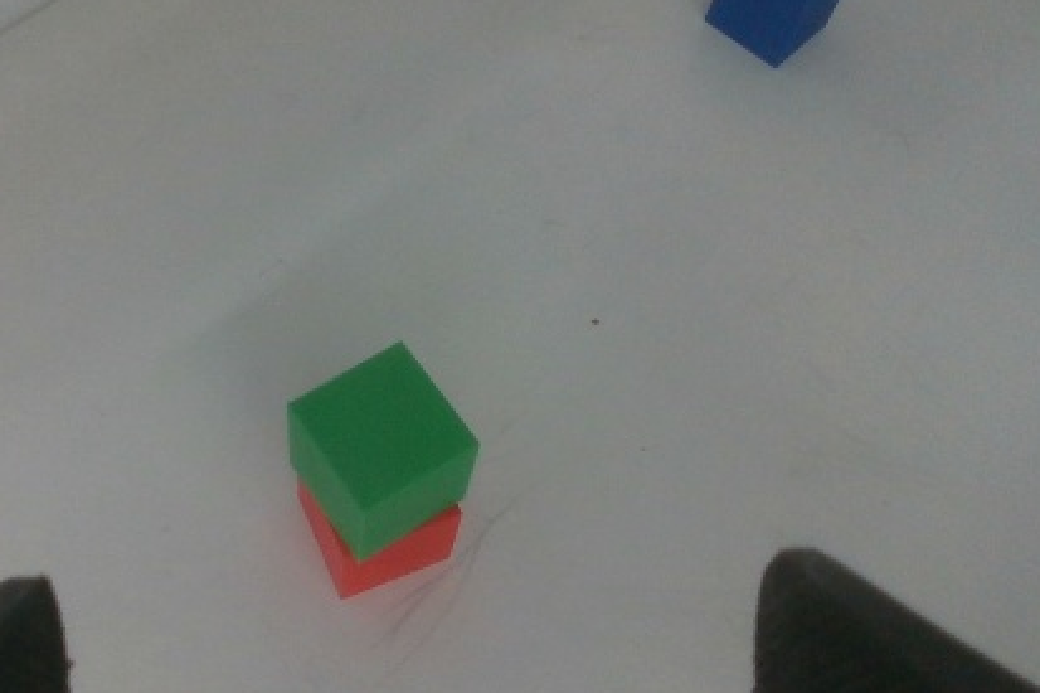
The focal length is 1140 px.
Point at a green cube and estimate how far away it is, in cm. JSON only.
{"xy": [378, 437], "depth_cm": 40.8}
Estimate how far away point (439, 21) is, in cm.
67.5
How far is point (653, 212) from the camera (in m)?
0.595
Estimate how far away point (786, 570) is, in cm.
11.1
